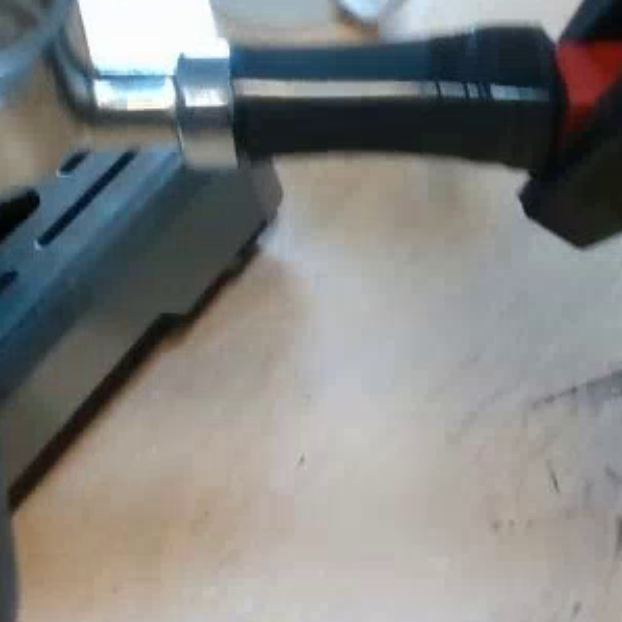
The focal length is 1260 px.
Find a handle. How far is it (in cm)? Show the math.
Position in the image: (474, 97)
Edges: (234, 98), (558, 98)
Apparent span = 558 - 234 = 324 px
Physical span ≈ 6.9 cm
Distance from the camera = focal length · physical span / apparent span = 1260 · 6.9 / 324 = 26.8 cm
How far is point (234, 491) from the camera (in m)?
0.420
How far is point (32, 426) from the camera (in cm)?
39.7
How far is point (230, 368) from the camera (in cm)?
45.9
